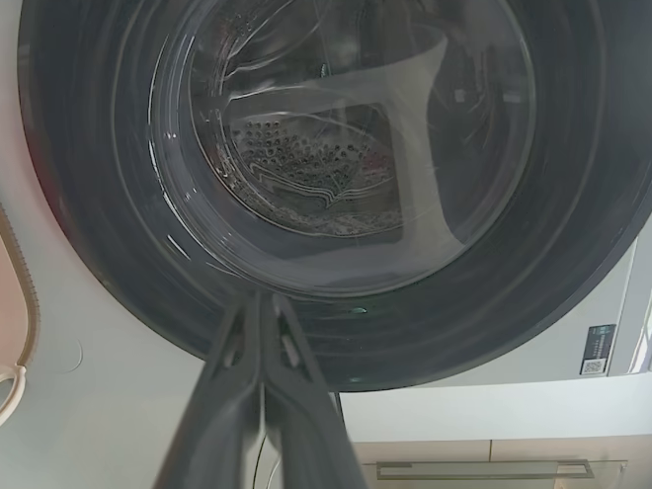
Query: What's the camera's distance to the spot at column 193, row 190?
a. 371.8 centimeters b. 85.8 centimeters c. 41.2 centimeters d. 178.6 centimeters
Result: c
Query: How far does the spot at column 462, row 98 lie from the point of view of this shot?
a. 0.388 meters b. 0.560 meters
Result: a
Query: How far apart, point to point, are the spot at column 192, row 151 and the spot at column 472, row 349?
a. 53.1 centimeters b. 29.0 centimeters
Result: b
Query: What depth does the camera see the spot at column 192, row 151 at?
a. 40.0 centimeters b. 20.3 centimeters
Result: a
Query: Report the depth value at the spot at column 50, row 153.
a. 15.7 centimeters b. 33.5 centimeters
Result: b
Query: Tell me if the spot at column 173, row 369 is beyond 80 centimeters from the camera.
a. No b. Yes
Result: a
